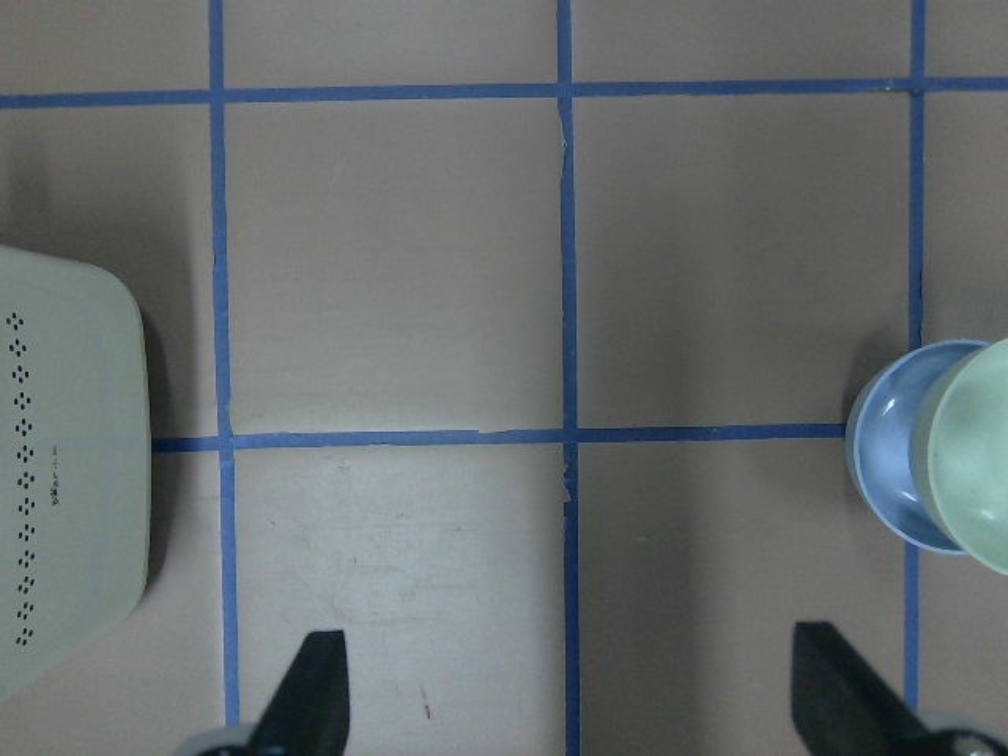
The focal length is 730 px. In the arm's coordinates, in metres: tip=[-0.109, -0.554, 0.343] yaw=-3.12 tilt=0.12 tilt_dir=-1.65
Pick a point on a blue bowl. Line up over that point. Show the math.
Blue bowl: at (879, 426)
Going straight down, the gripper lands at: (525, 467)
Offset right in the image: about 0.232 m
Offset up in the image: about 0.026 m
Image right, in the arm's axes = (cos(yaw), sin(yaw)) = (cos(-3.12), sin(-3.12)) = (-1.000, -0.022)
Image up, in the arm's axes = (-sin(yaw), cos(yaw)) = (0.022, -1.000)
Move = offset right * image right + offset up * image up = 0.232 * (-1.000, -0.022) + 0.026 * (0.022, -1.000) = (-0.231, -0.031) m
Goal = tip + move = (-0.109, -0.554) + (-0.231, -0.031) = (-0.340, -0.585) m
Distance to move = sqrt((-0.231)^2 + (-0.031)^2) = 0.233 m
Lined up to begin with (within 0.02 m)? 0.233 >= 0.02, so no
